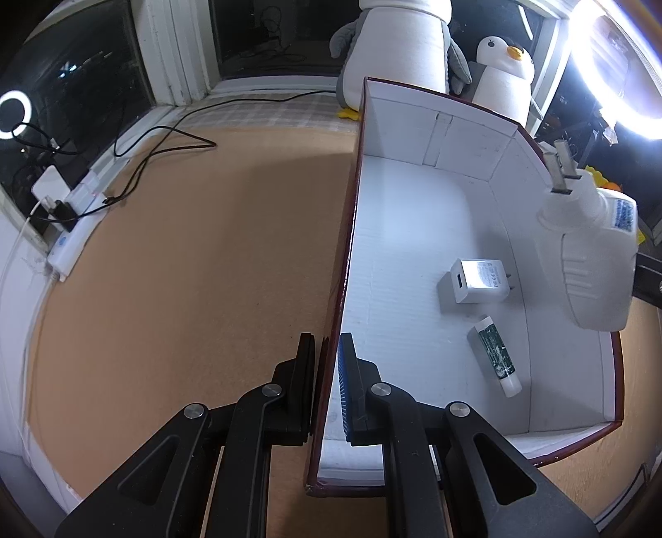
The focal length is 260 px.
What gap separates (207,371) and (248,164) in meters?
0.238

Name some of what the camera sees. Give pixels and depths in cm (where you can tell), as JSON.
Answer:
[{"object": "adapter", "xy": [591, 257]}, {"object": "square white charger", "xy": [475, 282], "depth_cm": 18.1}]

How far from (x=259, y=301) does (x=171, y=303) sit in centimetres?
8.3

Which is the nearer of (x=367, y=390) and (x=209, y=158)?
(x=367, y=390)

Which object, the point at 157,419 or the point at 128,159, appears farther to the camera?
the point at 128,159

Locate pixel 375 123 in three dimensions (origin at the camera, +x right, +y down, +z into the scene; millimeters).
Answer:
(56, -173, 249)

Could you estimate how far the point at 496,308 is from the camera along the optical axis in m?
0.196

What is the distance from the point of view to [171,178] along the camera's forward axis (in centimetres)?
27.4

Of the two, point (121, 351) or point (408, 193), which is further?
point (408, 193)

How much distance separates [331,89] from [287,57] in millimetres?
125

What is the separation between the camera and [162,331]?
18.0 cm

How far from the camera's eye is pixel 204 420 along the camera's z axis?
61 mm

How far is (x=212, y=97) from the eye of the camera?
41.1 centimetres

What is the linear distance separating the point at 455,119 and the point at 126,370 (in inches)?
16.31

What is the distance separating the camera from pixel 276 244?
0.223 m

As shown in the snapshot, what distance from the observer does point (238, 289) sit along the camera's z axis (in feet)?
0.659

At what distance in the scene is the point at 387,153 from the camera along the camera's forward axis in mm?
283

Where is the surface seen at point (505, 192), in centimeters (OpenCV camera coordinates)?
(21.8, -10.0, 24.2)
